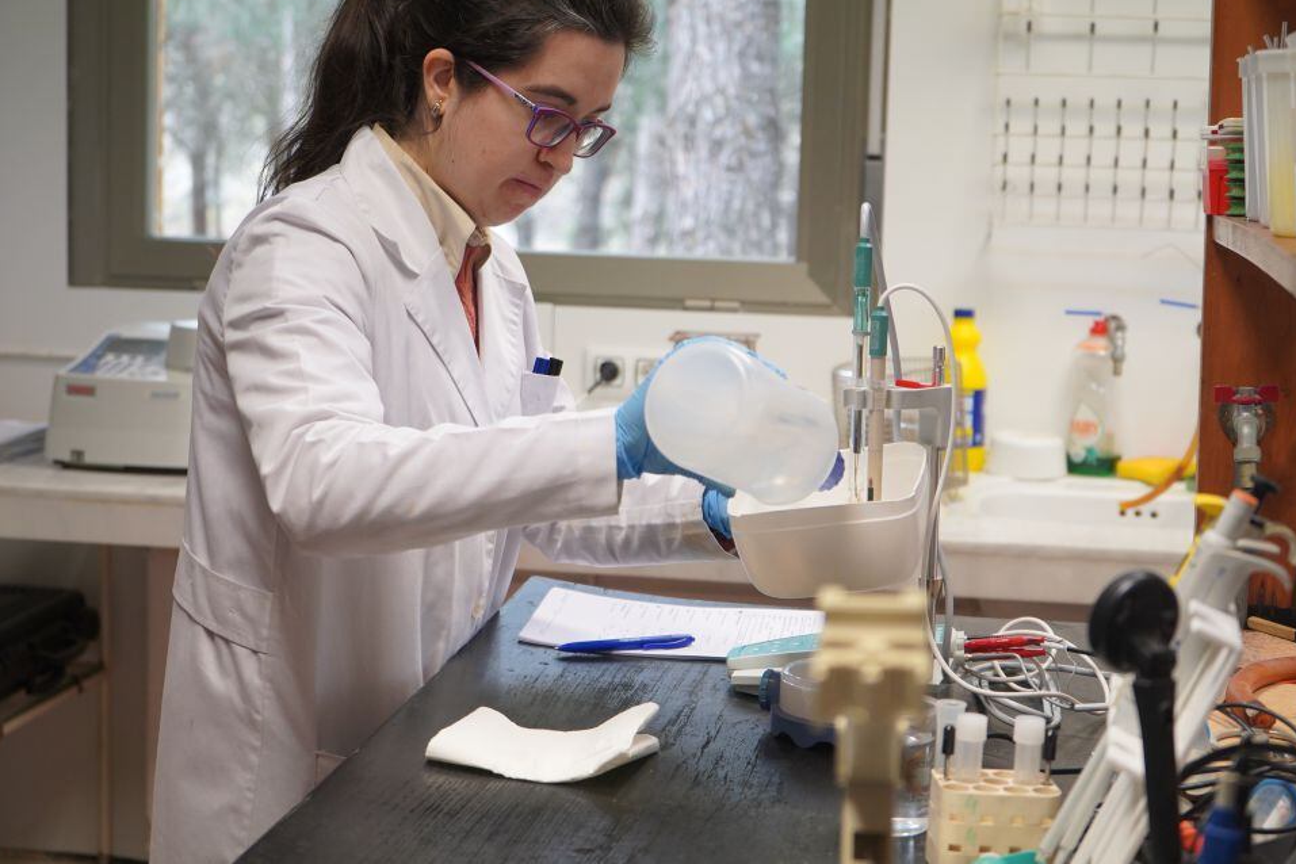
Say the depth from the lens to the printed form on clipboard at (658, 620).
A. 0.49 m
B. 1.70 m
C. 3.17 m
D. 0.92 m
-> B. 1.70 m
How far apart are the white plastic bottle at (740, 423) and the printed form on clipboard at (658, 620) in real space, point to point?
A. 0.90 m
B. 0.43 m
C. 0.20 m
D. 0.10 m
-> B. 0.43 m
